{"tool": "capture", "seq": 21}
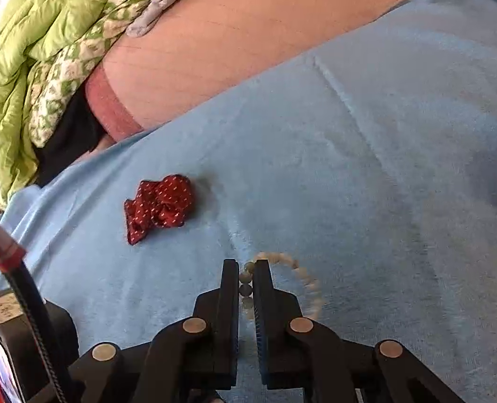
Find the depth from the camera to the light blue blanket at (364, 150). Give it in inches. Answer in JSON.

{"value_in": 9.4}

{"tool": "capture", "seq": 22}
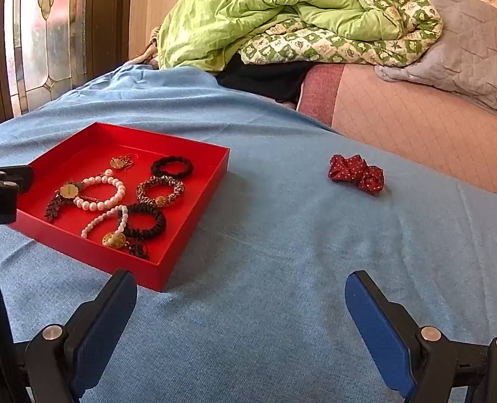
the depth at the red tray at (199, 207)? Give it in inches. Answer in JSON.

{"value_in": 12.2}

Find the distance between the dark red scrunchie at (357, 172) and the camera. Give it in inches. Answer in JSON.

{"value_in": 16.4}

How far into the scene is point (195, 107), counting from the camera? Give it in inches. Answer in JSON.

{"value_in": 24.1}

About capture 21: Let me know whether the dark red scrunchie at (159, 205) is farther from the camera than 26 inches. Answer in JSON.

{"value": false}

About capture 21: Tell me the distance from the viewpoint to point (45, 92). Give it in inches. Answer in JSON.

{"value_in": 18.8}

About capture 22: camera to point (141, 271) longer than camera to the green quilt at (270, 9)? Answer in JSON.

{"value": false}

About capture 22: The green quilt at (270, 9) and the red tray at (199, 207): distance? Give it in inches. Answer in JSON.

{"value_in": 26.7}

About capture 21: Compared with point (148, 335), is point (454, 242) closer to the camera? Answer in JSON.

{"value": true}

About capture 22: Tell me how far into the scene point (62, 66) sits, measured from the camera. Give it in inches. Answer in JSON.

{"value_in": 34.1}

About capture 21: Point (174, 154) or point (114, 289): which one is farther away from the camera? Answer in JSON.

{"value": "point (174, 154)"}

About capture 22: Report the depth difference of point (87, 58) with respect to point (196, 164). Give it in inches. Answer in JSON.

{"value_in": 21.3}

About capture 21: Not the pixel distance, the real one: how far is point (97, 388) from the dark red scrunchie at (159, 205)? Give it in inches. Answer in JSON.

{"value_in": 9.7}

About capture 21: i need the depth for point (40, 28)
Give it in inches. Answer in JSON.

{"value_in": 16.2}

